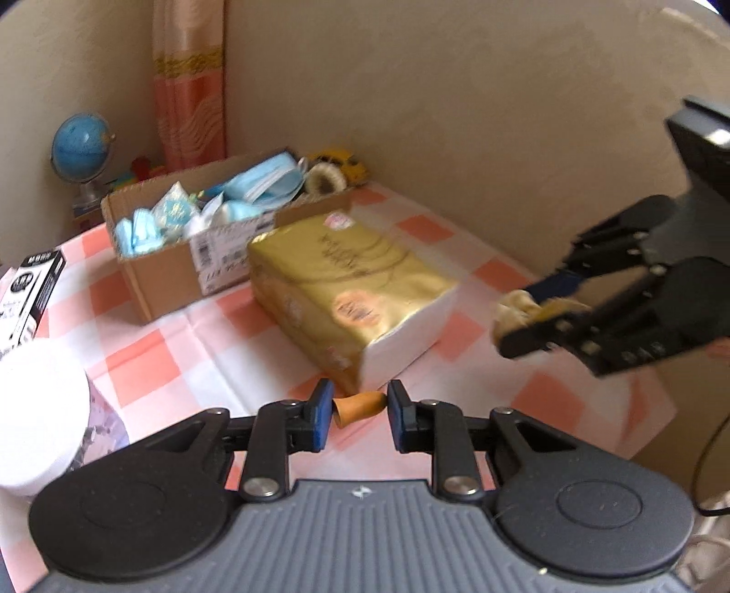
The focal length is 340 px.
Of point (363,215) and point (129,208), which is a longer way from the camera? Answer in a sentence. That would be point (363,215).
what is distance of point (185,206) to the camera
(in centimeters) A rough figure will do. Tell me briefly. 31 cm.
Tell me the distance from the viewpoint to point (481,82). (in centimeters) A rough figure will do. Answer in a sentence. The camera is 31 cm from point (481,82).
how far away is point (268,161) from the camera in this shot
(in centimeters) A rough figure will do. Answer in a sentence. It's roughly 33 cm from the lens.
